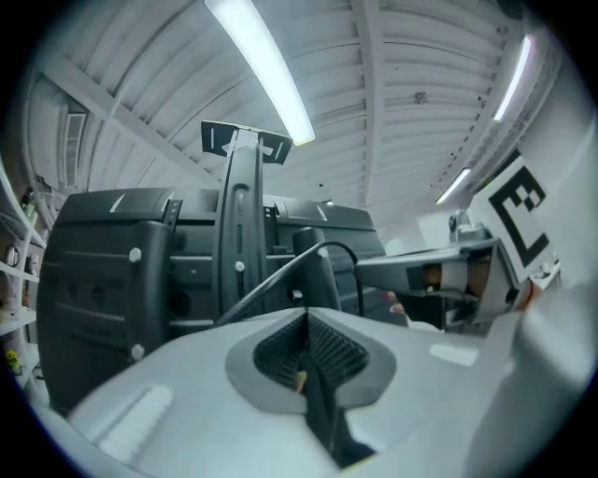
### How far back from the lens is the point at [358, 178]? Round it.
The point at [358, 178] sits about 7 feet away.

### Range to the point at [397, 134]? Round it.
Looks like 4 feet.

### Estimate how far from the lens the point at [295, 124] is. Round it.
3 feet.

